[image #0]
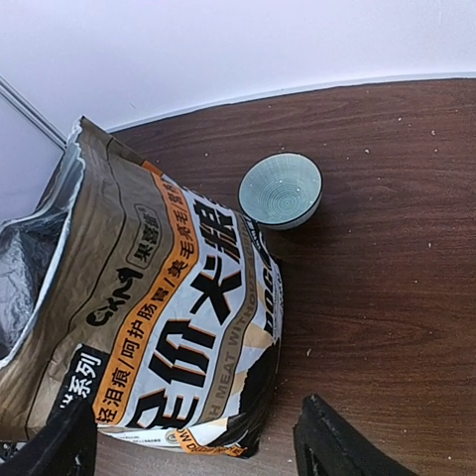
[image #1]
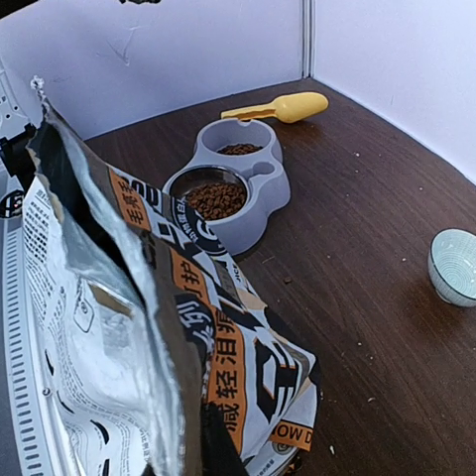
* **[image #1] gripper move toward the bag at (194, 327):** left: 0.0 inches; up: 0.7 inches; forward: 0.8 inches
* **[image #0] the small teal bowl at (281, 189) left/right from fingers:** right: 4.8 inches
